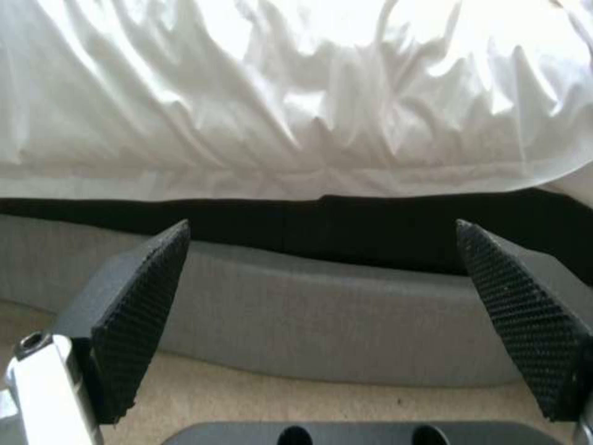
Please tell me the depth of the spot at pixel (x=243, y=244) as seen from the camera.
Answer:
Roughly 53.6 cm.
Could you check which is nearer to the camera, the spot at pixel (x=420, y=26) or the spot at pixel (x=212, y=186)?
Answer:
That would be the spot at pixel (x=420, y=26).
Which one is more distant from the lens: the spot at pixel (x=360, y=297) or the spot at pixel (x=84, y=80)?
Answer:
The farther one is the spot at pixel (x=360, y=297).
